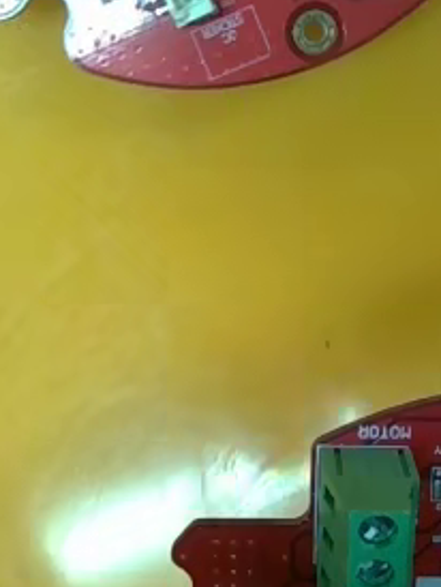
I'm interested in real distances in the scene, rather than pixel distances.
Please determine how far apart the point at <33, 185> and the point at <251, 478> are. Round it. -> 7 centimeters.
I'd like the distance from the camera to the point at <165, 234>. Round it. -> 14 centimeters.
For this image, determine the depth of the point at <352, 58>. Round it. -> 13 centimeters.
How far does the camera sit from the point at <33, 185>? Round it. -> 14 centimeters.
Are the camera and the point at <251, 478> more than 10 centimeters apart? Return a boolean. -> True
